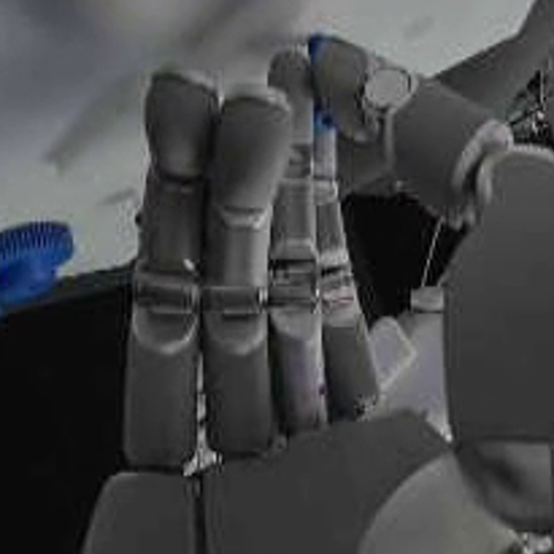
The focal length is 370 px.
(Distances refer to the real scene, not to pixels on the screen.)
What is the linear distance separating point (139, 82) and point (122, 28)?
0.026 metres

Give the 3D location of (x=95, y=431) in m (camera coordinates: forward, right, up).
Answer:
(0.753, -0.402, -0.270)

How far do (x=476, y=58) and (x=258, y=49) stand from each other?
197 millimetres

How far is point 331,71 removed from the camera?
0.101m

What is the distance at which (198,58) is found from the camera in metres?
0.111

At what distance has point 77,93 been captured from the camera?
0.103 m

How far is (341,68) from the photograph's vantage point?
0.321 ft

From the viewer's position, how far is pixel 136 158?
0.162m

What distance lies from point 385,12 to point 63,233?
0.184m

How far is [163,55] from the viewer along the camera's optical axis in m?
0.104

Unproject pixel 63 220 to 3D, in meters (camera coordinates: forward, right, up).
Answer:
(0.188, -0.119, 0.020)

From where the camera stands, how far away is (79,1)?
72mm

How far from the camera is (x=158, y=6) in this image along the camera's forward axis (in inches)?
3.32

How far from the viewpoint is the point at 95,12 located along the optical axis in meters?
0.077

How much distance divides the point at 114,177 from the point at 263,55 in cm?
9.2

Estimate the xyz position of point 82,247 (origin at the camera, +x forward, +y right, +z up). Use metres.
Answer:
(0.248, -0.140, 0.012)
